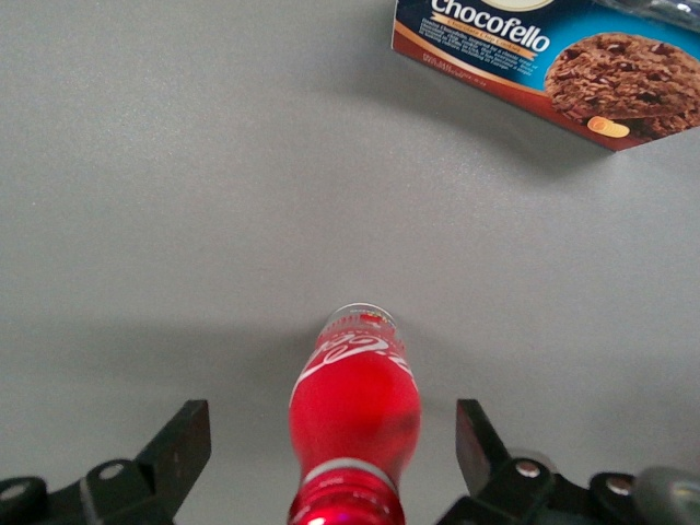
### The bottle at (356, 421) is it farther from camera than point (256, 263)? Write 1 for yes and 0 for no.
0

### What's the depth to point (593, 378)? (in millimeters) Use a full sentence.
The distance between the lens and point (593, 378) is 275mm.

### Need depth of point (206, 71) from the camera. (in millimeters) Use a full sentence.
From the lens, point (206, 71) is about 266mm away.

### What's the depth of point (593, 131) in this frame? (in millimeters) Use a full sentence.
Along the camera's viewing axis, point (593, 131) is 249mm out.

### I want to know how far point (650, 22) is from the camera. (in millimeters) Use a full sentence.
The distance between the lens and point (650, 22) is 158mm.

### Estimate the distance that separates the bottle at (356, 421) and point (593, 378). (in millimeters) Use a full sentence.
The straight-line distance between the bottle at (356, 421) and point (593, 378) is 211mm.

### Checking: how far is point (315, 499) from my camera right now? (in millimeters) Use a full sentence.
Point (315, 499) sits 100mm from the camera.

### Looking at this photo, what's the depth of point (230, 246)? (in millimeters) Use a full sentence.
From the lens, point (230, 246) is about 273mm away.

